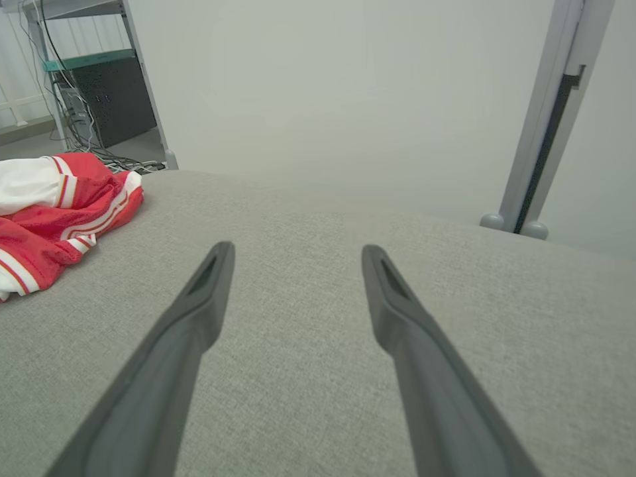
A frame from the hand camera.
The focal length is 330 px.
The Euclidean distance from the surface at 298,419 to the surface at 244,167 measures 810 mm.
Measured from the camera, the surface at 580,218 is 551 mm away.
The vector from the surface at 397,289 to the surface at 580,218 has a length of 623 mm.
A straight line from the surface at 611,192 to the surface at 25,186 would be 810 mm long.
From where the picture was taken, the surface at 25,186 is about 344 mm away.
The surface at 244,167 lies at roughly 911 mm from the camera.
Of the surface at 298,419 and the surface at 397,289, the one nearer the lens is the surface at 397,289.
